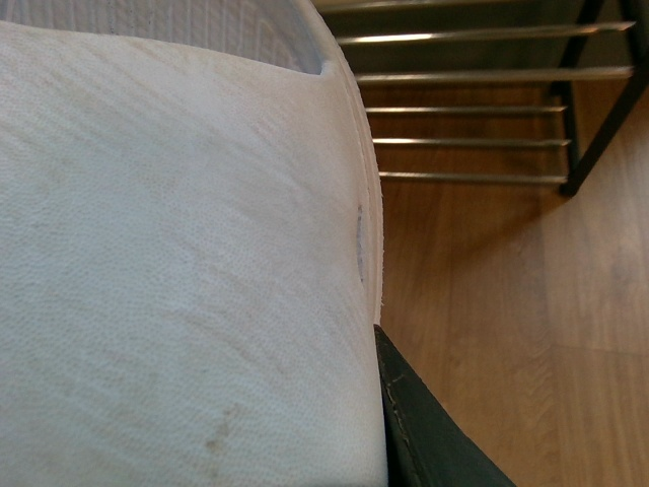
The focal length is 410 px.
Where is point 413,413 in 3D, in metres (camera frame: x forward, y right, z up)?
(0.068, 0.015, -0.028)

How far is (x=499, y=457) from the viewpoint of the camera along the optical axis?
1.306 ft

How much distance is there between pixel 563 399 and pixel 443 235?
223 millimetres

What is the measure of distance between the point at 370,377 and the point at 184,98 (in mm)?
58

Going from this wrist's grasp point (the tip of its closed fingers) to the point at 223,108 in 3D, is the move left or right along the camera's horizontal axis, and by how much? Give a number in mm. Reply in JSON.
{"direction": "left", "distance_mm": 25}

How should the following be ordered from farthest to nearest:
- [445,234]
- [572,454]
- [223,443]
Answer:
[445,234] → [572,454] → [223,443]

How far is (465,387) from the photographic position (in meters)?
0.43

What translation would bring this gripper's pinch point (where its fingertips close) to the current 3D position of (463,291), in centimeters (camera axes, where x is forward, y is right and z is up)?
(38.0, 15.8, -2.9)

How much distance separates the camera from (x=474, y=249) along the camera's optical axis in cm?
50.3

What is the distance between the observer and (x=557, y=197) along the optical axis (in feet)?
1.68

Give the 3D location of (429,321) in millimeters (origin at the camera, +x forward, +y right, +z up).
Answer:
(471, 122, -85)

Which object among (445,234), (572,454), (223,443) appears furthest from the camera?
(445,234)

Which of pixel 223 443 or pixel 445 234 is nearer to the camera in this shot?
pixel 223 443

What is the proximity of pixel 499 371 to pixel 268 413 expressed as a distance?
1.410ft

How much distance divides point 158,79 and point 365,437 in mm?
66

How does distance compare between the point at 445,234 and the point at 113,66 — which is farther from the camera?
the point at 445,234

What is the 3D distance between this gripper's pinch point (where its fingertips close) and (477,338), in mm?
397

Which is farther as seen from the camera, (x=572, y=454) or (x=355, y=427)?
(x=572, y=454)

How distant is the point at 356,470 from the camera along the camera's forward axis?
62 millimetres

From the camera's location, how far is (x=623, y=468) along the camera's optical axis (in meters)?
0.38

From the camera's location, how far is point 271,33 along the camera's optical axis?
0.09 meters

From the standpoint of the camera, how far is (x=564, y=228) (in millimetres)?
491

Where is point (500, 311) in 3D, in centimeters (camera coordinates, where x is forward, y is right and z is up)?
(46.2, 20.2, -7.3)

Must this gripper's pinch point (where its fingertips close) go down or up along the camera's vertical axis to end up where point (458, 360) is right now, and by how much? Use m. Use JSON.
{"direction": "down", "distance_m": 0.102}

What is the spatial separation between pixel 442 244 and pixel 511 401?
7.72 inches

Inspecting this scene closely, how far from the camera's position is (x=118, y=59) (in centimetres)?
6.5
